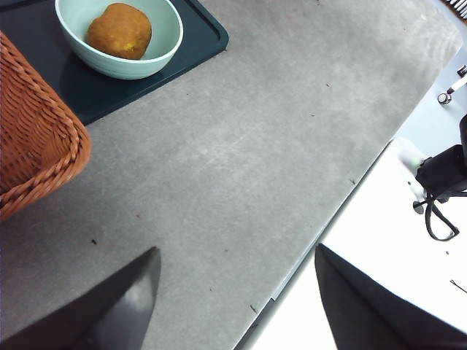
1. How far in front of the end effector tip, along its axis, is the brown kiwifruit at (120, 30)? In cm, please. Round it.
Around 26 centimetres forward.
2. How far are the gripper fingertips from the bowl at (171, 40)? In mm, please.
About 306 millimetres from the bowl at (171, 40).
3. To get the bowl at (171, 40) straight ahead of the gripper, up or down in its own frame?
It's up.
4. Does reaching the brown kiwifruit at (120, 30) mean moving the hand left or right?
Left, judging by the image.
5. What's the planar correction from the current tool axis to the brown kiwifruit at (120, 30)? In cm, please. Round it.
Shift 12 centimetres left and 9 centimetres up.
